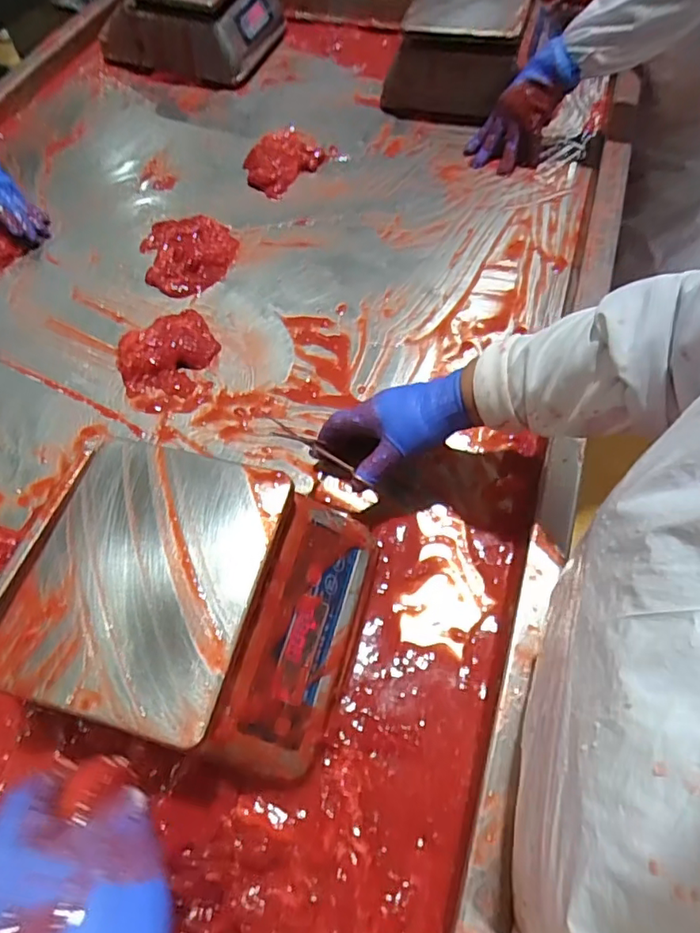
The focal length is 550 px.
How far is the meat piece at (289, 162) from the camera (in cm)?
89.4
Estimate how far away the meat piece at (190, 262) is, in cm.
80.3
